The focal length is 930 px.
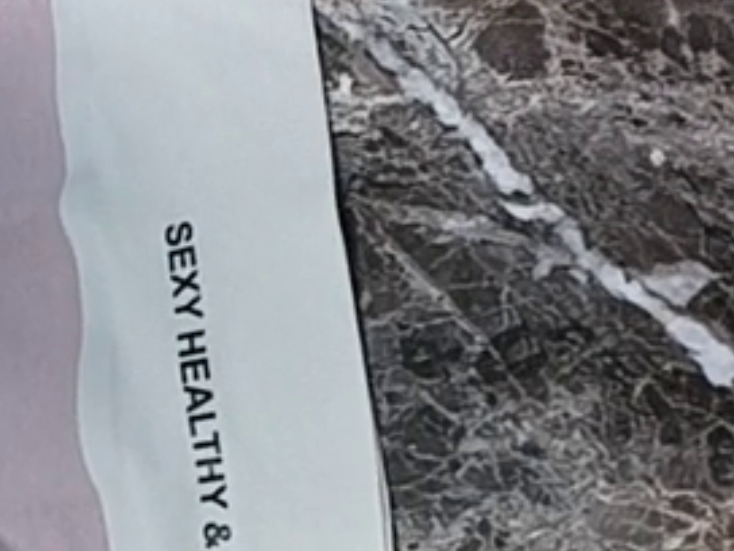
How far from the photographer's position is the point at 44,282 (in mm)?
232

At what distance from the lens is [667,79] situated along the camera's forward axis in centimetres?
17.5

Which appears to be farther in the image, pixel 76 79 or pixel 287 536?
pixel 76 79

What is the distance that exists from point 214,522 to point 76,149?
0.340 ft

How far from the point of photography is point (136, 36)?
0.756 feet

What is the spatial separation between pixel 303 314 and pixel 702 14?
4.14 inches

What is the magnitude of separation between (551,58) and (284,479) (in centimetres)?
10.5

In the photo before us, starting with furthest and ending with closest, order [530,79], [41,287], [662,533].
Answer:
1. [41,287]
2. [530,79]
3. [662,533]

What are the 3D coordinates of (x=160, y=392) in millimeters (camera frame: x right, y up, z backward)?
(-48, -27, -212)

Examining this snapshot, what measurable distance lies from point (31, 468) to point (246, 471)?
6.6cm

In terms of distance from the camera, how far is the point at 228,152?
0.21 m

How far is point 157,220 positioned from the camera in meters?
0.22

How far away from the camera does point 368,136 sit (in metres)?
0.20

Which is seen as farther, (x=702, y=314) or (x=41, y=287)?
(x=41, y=287)

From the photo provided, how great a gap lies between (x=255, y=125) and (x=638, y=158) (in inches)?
3.43

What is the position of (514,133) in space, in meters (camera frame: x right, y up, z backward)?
(0.030, 0.029, -0.186)

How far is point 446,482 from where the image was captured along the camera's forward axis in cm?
18.2

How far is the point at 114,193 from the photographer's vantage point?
226 mm

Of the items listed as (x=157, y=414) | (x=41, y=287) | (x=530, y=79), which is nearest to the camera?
(x=530, y=79)

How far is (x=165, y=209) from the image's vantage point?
0.717 feet

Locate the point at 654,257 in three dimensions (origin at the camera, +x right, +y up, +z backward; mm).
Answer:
(55, 4, -172)

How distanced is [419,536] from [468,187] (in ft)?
0.23

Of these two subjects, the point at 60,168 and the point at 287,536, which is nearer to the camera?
the point at 287,536
